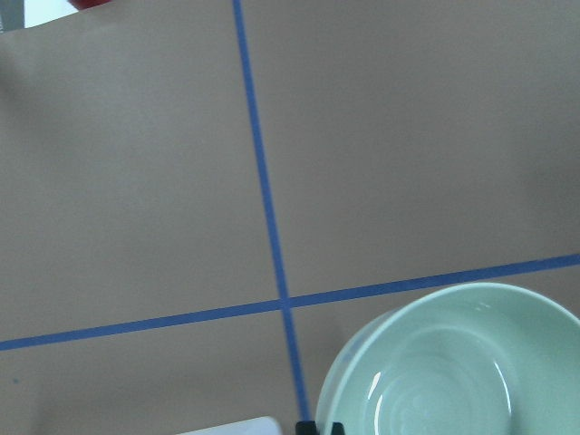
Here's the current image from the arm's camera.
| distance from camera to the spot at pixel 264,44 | 46.3 centimetres |
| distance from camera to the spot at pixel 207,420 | 40.4 centimetres |
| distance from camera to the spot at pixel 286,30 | 46.0 centimetres |
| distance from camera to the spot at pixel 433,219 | 39.3 centimetres |
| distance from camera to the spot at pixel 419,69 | 42.2 centimetres |
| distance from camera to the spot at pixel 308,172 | 42.6 centimetres |
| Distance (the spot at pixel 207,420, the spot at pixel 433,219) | 28.8 centimetres |
